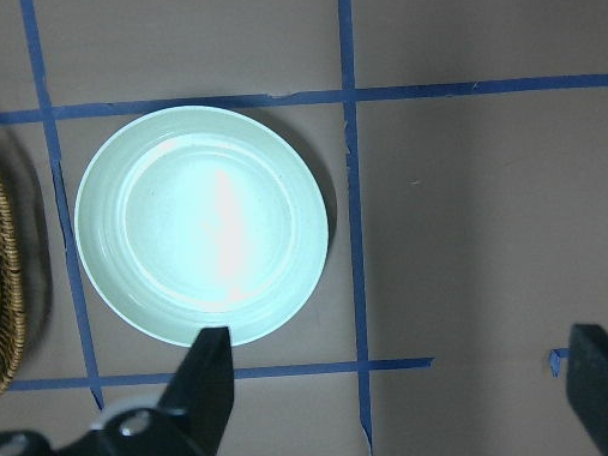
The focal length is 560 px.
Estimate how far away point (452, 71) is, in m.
0.440
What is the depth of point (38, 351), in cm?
48.6
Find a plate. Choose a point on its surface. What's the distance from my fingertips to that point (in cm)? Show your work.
Where the fingertips would meet: at (399, 340), depth ≈ 15.9 cm
Plate: at (200, 219), depth ≈ 45.7 cm
Ahead = object depth - fingertip depth = 45.7 - 15.9 = 29.8 cm
Right of the fingertips ≈ -14.0 cm
Down from the fingertips ≈ -2.7 cm
Total distance = sqrt(ahead^2 + right^2 + down^2) = sqrt(29.8^2 + (-14.0)^2 + (-2.7)^2) = 33.0 cm
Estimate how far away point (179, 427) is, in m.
0.108
